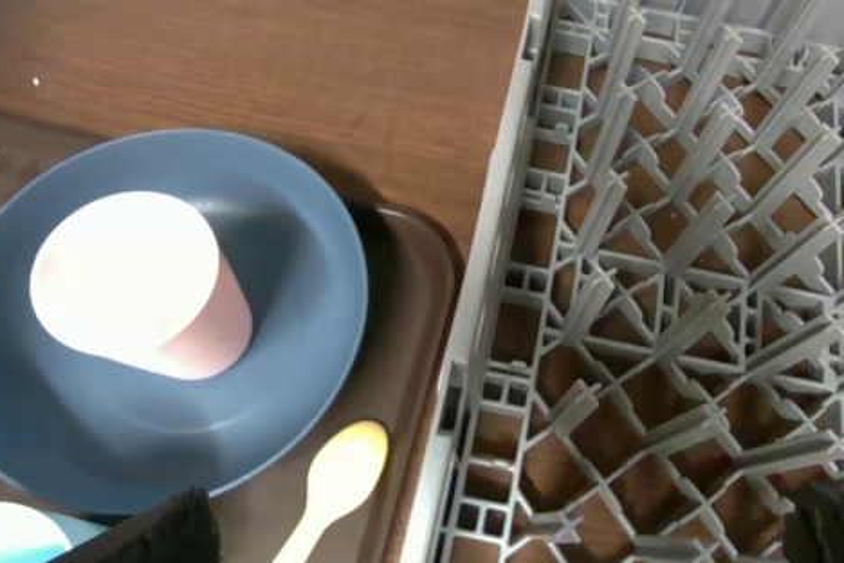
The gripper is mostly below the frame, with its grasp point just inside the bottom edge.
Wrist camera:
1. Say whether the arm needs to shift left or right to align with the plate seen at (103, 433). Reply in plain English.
The answer is left.
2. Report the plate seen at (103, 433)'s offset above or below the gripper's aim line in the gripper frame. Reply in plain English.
The gripper should go 10.8 cm down.
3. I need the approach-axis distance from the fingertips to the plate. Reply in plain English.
Roughly 17.8 cm ahead of the tips.
